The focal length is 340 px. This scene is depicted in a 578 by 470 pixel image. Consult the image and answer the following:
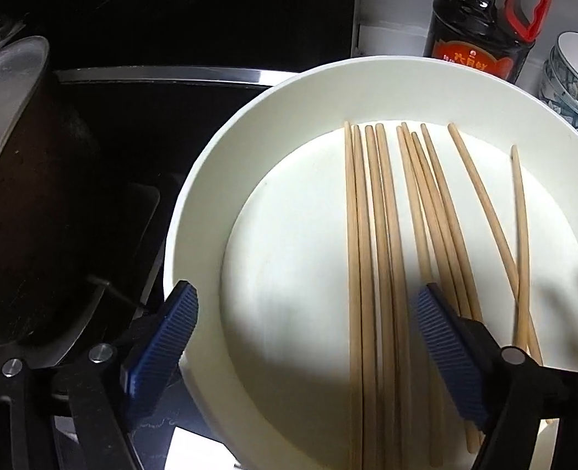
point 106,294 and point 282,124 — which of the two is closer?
point 106,294

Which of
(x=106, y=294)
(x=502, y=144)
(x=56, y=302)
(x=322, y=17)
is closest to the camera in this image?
(x=56, y=302)

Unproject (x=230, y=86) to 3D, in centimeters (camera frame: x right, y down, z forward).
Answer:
(-6.4, -15.4, 32.8)

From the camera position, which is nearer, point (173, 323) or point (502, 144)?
point (173, 323)

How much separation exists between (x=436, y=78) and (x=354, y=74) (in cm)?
6.6

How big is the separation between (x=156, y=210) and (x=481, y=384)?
9.81 inches

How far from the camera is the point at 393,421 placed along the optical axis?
15.9 cm

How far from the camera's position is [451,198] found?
0.723 feet

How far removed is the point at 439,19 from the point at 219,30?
0.213 m

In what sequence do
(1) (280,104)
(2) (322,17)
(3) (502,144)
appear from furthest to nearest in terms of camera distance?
(2) (322,17), (3) (502,144), (1) (280,104)

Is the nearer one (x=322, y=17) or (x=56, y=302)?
(x=56, y=302)

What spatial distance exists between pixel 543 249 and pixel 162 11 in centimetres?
41.3

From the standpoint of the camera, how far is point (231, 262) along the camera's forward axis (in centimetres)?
20.9

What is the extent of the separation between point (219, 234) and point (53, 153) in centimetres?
10.9

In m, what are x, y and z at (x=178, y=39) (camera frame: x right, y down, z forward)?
(-0.125, -0.208, 0.310)

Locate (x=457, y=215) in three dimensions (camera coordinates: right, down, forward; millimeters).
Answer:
(116, -11, 215)

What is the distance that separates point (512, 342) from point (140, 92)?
0.424 m

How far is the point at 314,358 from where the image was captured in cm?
18.0

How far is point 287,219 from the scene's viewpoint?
22.1 cm

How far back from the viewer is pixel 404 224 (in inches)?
8.43

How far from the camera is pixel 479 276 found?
19.4 cm

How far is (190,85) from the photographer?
33.6 centimetres

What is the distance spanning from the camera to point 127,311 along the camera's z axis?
208 mm
